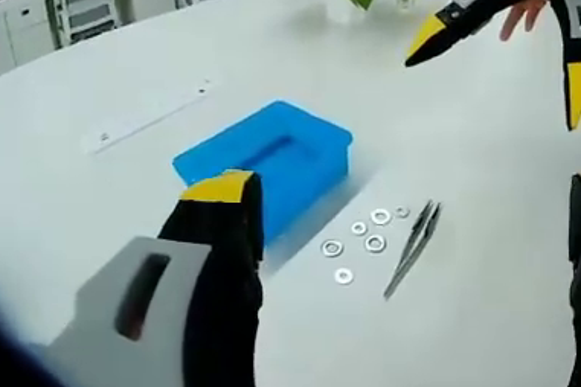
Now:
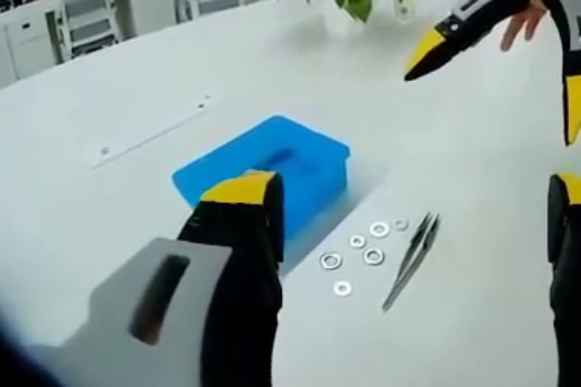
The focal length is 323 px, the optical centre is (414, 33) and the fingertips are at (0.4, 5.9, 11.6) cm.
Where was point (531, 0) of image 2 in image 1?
out of view
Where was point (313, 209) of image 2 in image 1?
[313, 196]
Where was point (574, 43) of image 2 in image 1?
[574, 31]
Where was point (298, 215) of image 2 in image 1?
[298, 202]
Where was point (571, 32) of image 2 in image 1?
[571, 21]
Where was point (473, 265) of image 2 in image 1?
[474, 254]
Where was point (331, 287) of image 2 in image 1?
[332, 274]
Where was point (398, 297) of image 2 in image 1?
[399, 285]
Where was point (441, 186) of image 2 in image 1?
[441, 173]
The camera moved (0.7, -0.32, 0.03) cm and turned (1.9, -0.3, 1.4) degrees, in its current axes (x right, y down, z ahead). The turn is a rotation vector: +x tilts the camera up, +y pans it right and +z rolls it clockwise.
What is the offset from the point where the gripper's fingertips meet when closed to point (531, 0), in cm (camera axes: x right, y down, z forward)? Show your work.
In image 1: out of view, so can't triangulate
Estimated depth ≈ 28.0 cm
Right of the camera ≈ 10.7 cm
Down from the camera ≈ -3.0 cm
Offset = (right, down, depth) - fingertips = (10.7, -3.0, 28.0) - (0.4, 5.9, 11.6) = (10.3, -8.9, 16.4) cm
Is that point where the fingertips would close? no
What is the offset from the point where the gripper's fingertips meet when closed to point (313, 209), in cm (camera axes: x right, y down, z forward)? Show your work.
In image 1: (313, 196)
Lens distortion: too large to triangulate
Estimated depth ≈ 27.6 cm
Right of the camera ≈ -10.1 cm
Down from the camera ≈ 17.6 cm
Offset = (right, down, depth) - fingertips = (-10.1, 17.6, 27.6) - (0.4, 5.9, 11.6) = (-10.5, 11.7, 16.0) cm
Is that point where the fingertips would close? no
